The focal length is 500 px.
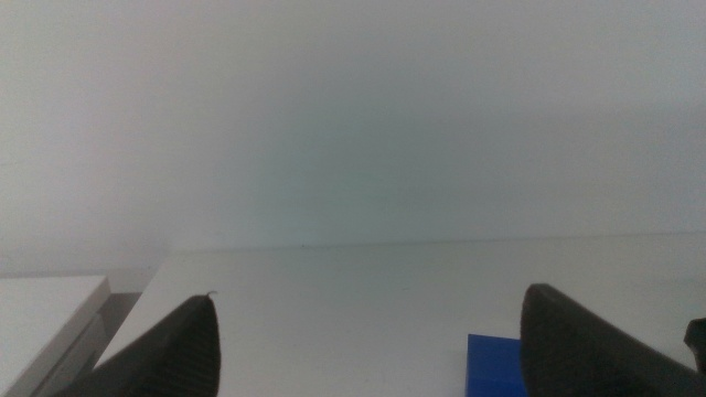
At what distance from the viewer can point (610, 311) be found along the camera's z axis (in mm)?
506

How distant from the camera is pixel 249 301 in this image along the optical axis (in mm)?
537

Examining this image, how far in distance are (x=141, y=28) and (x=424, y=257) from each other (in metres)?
0.42

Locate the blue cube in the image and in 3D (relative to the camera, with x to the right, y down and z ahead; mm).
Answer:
(493,364), at (99, 117, 353)

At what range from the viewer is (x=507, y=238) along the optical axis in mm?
662

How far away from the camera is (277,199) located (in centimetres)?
63.0

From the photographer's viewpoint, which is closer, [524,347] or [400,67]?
[524,347]

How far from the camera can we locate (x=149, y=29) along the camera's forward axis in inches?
21.70

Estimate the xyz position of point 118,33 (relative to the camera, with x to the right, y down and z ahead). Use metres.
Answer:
(-0.257, -0.181, 0.552)

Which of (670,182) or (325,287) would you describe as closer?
(325,287)

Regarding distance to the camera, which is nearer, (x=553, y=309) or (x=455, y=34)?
(x=553, y=309)

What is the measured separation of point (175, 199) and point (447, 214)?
1.128 feet

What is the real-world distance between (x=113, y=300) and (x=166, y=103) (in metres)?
0.24

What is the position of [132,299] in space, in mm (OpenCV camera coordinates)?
(-266, 122, 610)

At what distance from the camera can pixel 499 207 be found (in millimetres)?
645

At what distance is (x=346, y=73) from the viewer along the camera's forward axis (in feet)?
1.89

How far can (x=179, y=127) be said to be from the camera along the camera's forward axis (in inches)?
23.31

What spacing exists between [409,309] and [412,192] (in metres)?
0.17
